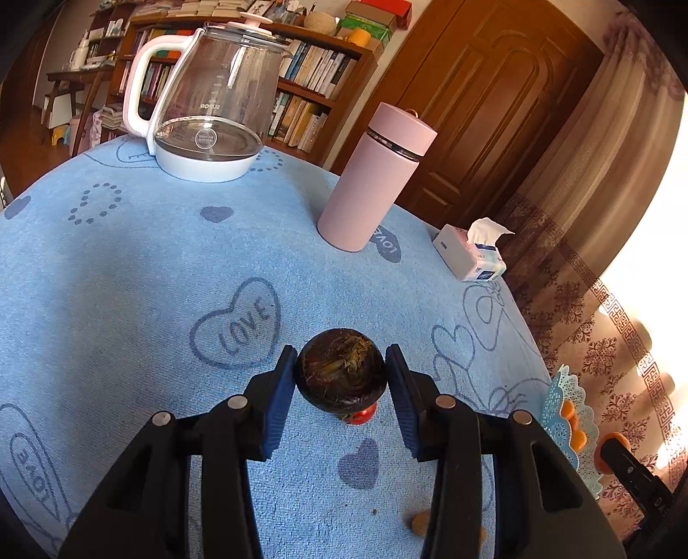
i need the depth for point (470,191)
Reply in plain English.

It's 1114 millimetres away.

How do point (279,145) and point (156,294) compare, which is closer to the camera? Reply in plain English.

Point (156,294) is the nearer one.

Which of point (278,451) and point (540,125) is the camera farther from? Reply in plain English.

That would be point (540,125).

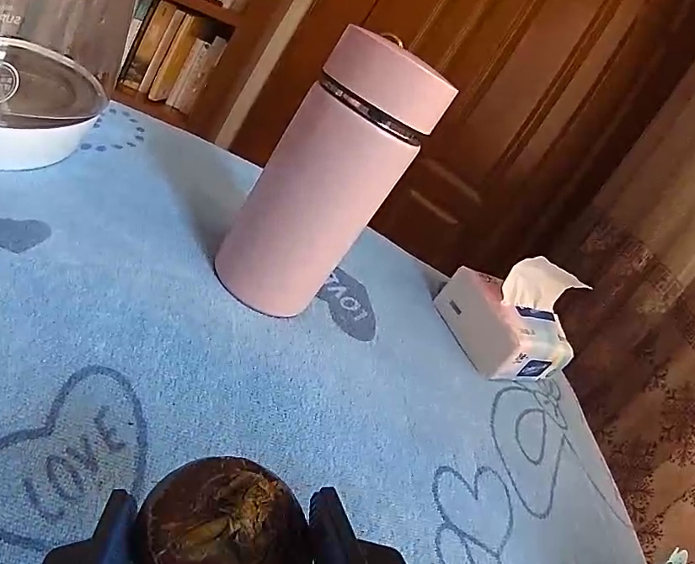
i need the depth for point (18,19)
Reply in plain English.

It's 215 millimetres away.

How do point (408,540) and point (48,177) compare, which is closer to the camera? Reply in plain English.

Point (408,540) is the nearer one.

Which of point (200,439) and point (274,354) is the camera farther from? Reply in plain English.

That would be point (274,354).

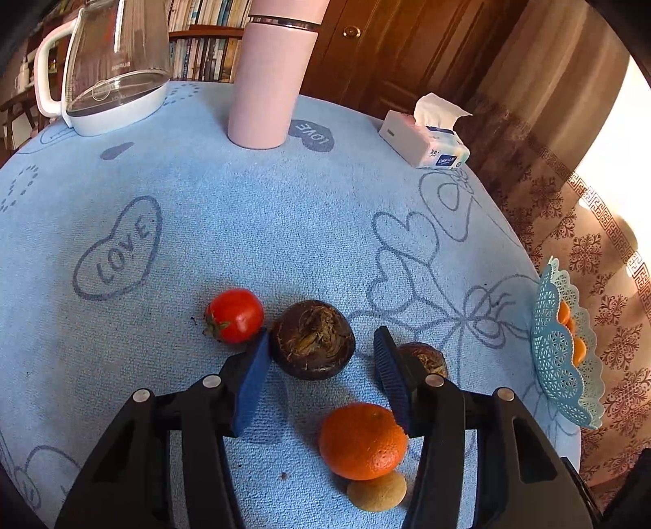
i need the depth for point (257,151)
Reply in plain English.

It's 211 millimetres away.

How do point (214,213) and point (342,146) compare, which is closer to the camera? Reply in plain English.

Point (214,213) is the nearer one.

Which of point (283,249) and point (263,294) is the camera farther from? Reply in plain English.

That would be point (283,249).

